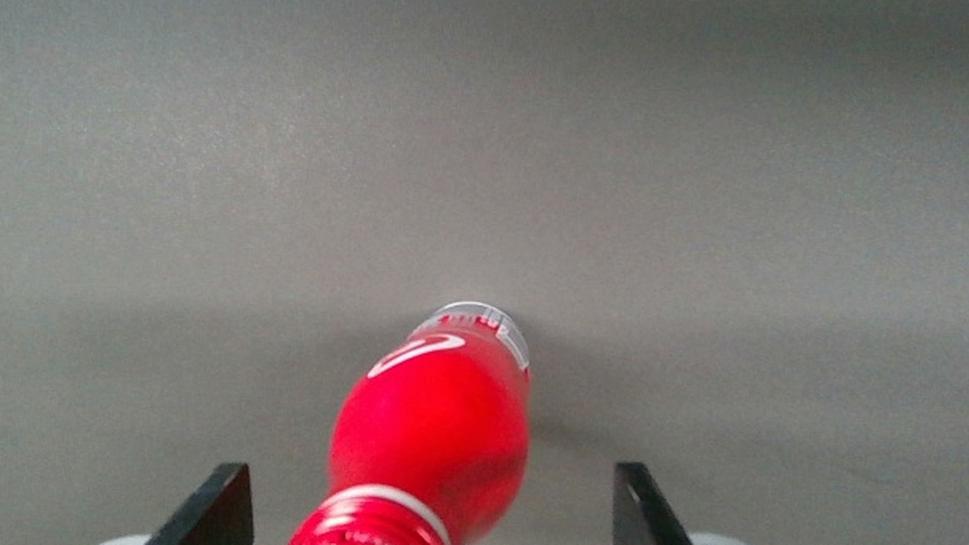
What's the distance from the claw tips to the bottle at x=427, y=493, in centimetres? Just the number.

4.4

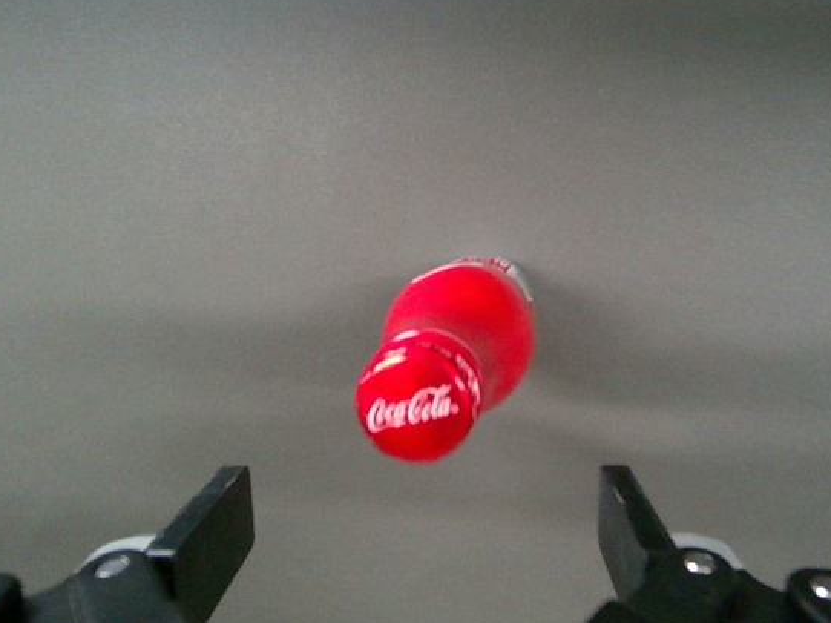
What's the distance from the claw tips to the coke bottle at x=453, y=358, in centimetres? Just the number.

4.1

